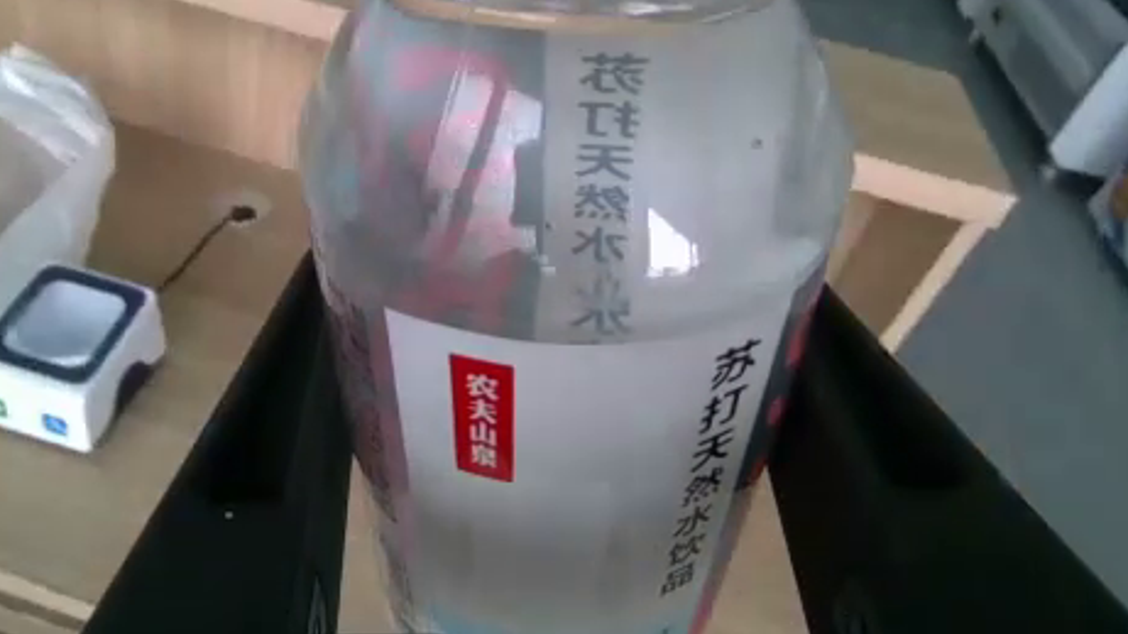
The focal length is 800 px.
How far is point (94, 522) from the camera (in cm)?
52.8
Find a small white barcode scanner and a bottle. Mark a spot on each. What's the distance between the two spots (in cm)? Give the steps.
Small white barcode scanner: at (55, 370), depth ≈ 53.4 cm
Bottle: at (578, 152), depth ≈ 7.0 cm
Difference in the image plane ≈ 29.4 cm
Depth difference = 53.4 − 7.0 = 46.4 cm
Straight-line distance = √(difference in the image plane² + depth difference²) = √(29.4² + 46.4²) = 54.9 cm
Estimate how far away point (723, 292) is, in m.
0.08
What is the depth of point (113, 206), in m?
0.74
